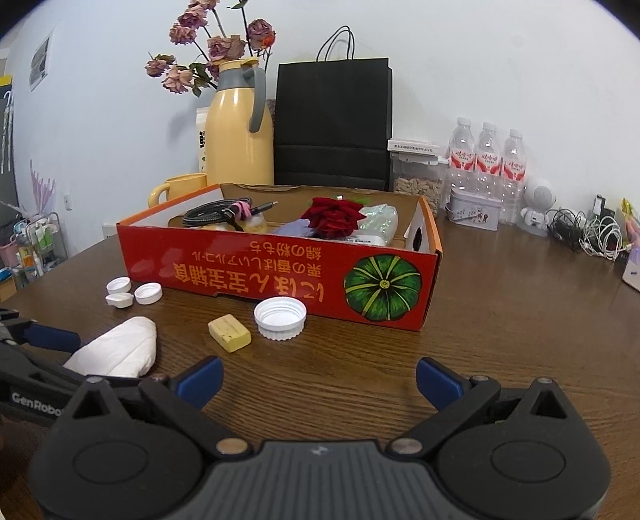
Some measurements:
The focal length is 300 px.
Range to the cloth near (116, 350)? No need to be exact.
18 cm
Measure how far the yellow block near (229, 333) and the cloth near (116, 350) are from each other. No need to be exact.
9 cm
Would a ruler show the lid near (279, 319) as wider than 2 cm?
Yes
